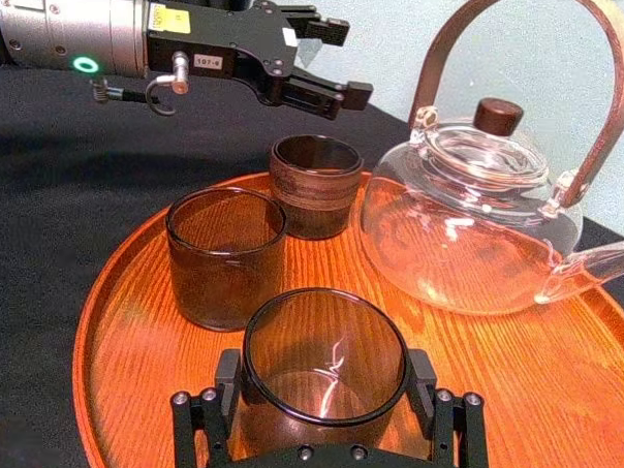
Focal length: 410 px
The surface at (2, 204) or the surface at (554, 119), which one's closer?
The surface at (2, 204).
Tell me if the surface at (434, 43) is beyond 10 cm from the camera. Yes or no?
Yes.
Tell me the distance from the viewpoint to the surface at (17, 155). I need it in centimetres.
About 40.0 cm.
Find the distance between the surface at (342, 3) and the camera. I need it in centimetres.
About 65.5 cm.
